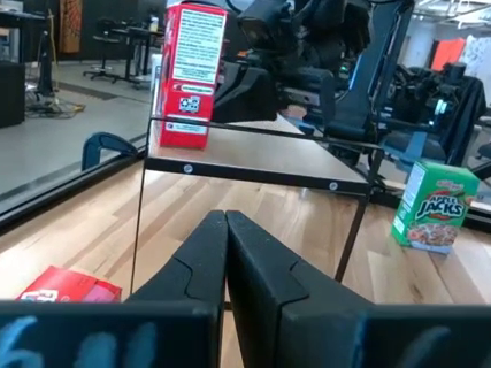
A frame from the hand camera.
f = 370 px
Input: How much more forward travel do the fingers need to be level with the red box at <196, 21>? Answer in inches. Round it. Return JSON.
Output: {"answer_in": 9}
